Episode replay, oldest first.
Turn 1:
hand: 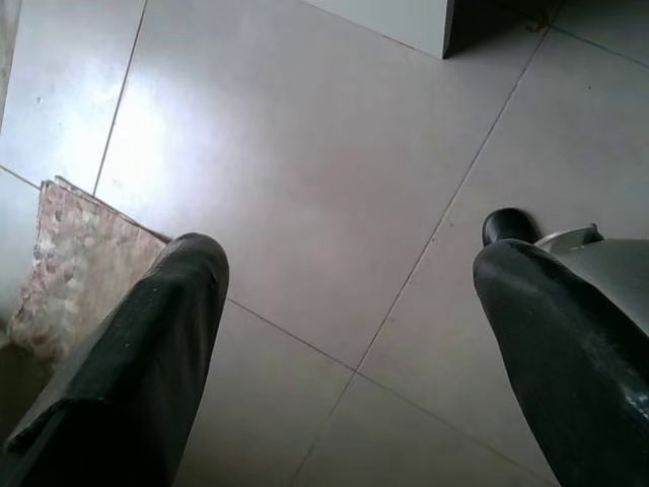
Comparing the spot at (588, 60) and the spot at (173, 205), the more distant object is the spot at (173, 205).
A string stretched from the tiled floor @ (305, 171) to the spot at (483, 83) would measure 286 mm.
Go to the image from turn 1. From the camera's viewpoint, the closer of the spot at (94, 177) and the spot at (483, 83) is the spot at (483, 83).
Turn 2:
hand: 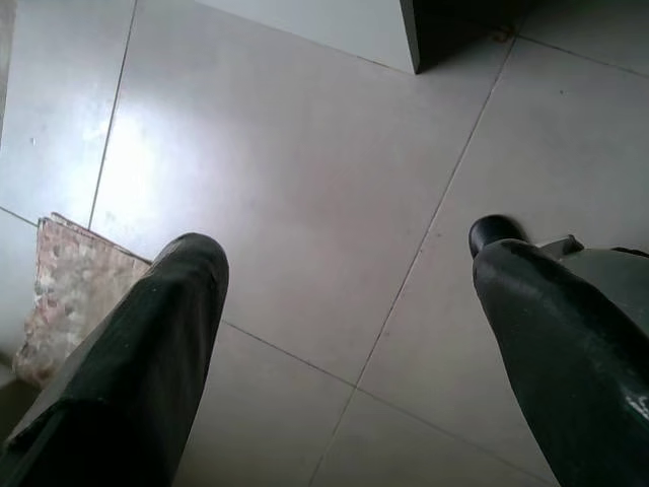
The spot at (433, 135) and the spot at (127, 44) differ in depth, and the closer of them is the spot at (433, 135).
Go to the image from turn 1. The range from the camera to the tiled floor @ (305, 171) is 649 mm.
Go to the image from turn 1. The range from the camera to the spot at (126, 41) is 686 mm.
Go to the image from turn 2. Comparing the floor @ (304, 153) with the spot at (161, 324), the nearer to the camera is the spot at (161, 324).
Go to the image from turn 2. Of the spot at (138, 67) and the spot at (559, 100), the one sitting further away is the spot at (138, 67).
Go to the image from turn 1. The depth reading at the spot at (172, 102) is 683 mm.
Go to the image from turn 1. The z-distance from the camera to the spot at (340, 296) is 674 mm.
